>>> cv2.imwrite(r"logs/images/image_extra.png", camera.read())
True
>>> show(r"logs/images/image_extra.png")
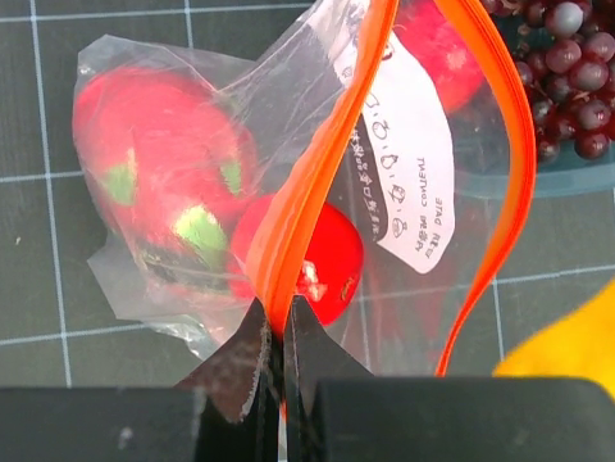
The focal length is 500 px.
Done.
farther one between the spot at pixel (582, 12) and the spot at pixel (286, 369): the spot at pixel (582, 12)
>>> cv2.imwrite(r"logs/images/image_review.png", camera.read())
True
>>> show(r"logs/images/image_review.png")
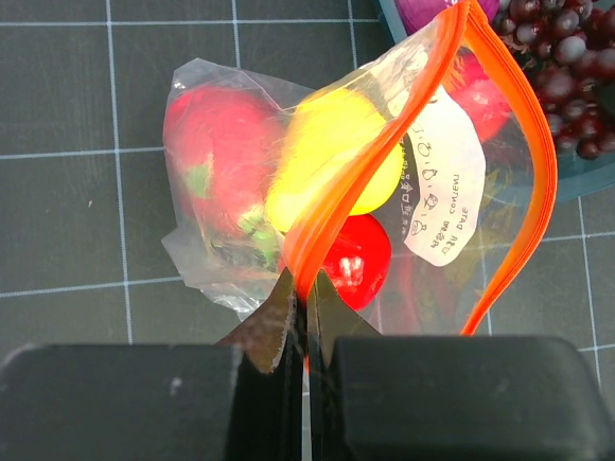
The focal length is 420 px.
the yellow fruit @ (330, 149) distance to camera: 22 cm
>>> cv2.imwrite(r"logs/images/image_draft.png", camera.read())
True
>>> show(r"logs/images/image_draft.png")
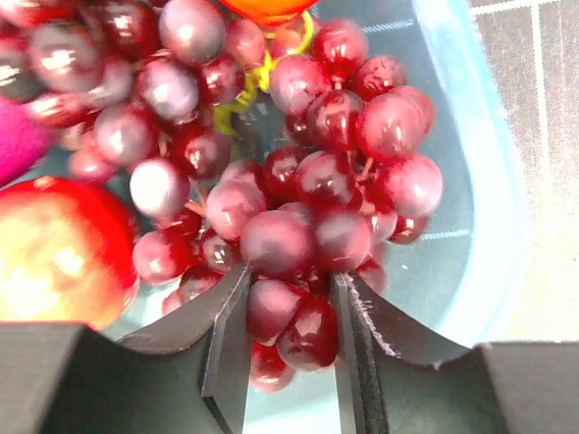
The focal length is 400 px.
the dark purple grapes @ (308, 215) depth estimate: 13 cm
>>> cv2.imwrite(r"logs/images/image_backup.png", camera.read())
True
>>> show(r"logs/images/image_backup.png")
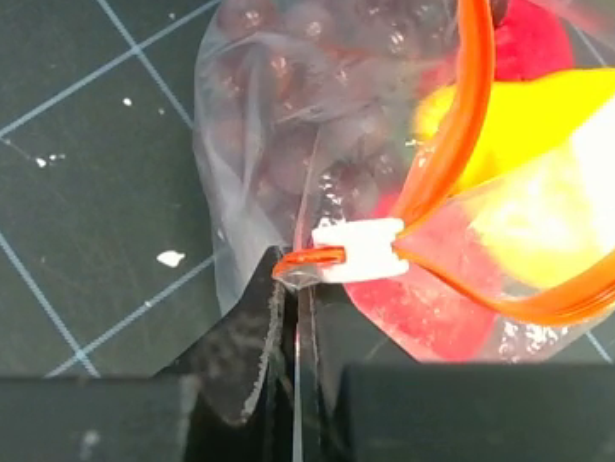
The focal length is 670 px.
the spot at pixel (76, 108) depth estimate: 32 cm
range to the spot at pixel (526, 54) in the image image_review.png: 34 cm
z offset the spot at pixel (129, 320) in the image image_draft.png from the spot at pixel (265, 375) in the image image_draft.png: 9 cm
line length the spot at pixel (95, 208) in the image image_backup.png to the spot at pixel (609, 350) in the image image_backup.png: 27 cm
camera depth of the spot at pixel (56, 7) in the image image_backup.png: 33 cm
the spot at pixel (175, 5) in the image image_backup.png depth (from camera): 34 cm
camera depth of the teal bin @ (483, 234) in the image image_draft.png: 20 cm
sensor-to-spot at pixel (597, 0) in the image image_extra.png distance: 34 cm
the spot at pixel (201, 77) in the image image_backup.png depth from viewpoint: 31 cm
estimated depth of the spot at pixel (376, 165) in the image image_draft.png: 14 cm
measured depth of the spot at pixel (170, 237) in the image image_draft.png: 15 cm
